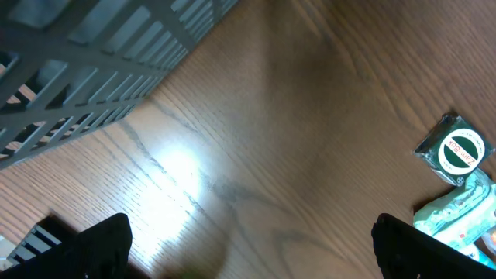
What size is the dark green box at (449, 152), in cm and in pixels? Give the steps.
Real size ~ 6.5 cm
Edge pixels: (434, 170), (473, 128)
Size in pixels = sqrt((473 - 434)**2 + (170 - 128)**2) = 57 px
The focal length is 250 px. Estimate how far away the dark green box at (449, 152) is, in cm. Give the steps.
Distance from the camera = focal length * real size / size in pixels = 250 * 6.5 / 57 = 28.5 cm
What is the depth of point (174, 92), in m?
0.295
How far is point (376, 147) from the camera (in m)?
0.317
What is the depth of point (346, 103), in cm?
30.7
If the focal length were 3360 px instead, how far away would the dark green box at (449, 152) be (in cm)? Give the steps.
Distance from the camera = focal length * real size / size in pixels = 3360 * 6.5 / 57 = 383.2 cm
